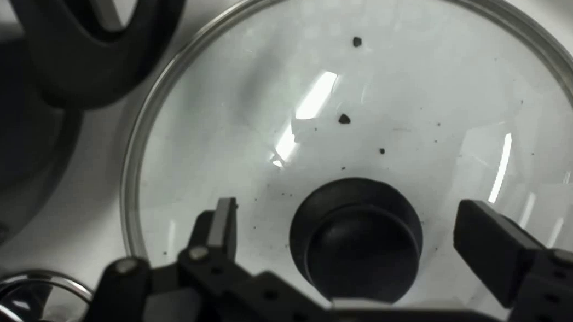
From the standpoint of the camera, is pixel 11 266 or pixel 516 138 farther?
pixel 11 266

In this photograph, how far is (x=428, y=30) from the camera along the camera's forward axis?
21.1 centimetres

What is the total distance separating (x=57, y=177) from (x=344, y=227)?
159 millimetres

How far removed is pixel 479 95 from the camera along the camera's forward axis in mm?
215

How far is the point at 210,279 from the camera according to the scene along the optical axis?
10.3 cm

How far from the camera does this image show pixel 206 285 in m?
0.10

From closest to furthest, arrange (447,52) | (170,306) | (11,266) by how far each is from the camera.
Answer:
(170,306) < (447,52) < (11,266)

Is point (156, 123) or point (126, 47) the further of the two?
point (156, 123)

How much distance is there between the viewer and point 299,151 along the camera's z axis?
226 millimetres

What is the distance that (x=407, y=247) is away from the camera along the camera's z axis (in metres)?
0.18

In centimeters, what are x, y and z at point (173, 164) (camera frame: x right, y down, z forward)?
(-6.6, 0.2, 23.2)

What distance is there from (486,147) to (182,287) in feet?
0.59

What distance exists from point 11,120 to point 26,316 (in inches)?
6.27

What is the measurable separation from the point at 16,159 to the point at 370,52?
0.573 ft

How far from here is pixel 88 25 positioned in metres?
0.12

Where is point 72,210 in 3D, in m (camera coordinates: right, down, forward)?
(-0.132, 0.031, 0.241)

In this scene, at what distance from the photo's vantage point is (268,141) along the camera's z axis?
8.92 inches
